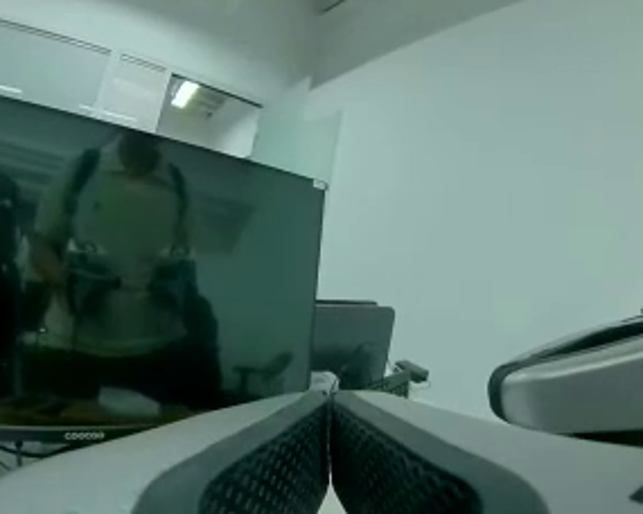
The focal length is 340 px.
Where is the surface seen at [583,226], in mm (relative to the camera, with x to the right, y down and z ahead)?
(1005, -99, 1120)

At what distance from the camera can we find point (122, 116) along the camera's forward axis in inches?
91.81

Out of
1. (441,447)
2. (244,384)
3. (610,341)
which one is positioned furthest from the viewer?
(244,384)

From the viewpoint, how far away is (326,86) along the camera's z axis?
8.900 ft

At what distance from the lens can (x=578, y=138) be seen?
1147mm

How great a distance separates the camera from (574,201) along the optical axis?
3.785ft

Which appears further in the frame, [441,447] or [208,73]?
[208,73]

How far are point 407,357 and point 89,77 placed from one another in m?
2.94

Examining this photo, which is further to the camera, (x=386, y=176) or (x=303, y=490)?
(x=386, y=176)

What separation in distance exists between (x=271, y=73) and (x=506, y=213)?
259.6 cm

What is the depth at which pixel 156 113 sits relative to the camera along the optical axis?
8.171 feet

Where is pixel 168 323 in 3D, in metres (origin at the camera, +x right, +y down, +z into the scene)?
(-0.182, 0.081, 0.384)

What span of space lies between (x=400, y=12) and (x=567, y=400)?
285.5cm

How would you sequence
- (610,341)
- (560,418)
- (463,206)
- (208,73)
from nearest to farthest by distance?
(560,418) → (610,341) → (463,206) → (208,73)

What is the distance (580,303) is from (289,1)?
11.767ft

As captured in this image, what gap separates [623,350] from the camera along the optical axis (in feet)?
0.35

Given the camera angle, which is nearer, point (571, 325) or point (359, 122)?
point (571, 325)

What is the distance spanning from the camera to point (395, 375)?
26.91 inches

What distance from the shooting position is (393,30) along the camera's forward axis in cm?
220.9

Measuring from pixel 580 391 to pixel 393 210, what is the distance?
1.86 meters

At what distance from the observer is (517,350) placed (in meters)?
1.26

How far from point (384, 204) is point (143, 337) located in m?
1.75

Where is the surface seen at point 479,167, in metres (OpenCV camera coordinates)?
(0.760, -0.418, 1.510)
